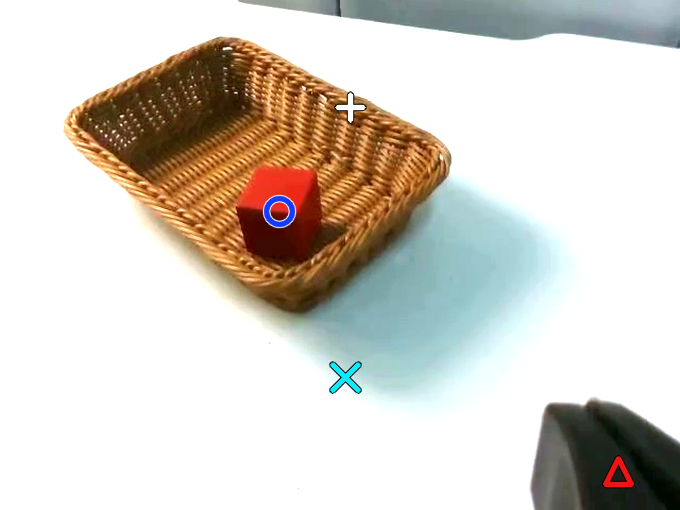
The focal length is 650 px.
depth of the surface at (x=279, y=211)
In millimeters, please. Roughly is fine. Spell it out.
Four hundred seventy-two millimetres
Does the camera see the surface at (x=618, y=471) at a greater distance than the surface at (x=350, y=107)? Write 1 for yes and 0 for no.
0
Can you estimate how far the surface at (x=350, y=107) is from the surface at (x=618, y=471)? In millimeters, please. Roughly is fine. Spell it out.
Four hundred eighty-nine millimetres
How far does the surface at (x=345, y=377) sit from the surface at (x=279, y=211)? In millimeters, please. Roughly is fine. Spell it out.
One hundred twenty-nine millimetres
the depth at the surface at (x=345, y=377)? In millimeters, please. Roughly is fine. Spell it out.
Four hundred forty-seven millimetres
